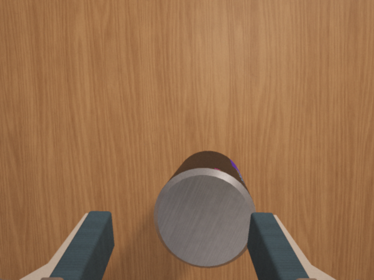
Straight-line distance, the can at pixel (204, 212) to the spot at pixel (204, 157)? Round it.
Approximately 0.06 m.
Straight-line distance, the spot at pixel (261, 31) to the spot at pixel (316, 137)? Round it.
Approximately 0.13 m.
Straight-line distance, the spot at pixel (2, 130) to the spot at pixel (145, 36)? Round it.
Approximately 0.22 m.
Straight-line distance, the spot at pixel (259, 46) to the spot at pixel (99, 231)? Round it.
Approximately 0.24 m.
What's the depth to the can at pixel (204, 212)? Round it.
Roughly 0.17 m from the viewpoint.
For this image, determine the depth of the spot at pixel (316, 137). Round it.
That's 0.26 m.
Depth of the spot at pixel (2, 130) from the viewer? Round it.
I'd estimate 0.30 m.
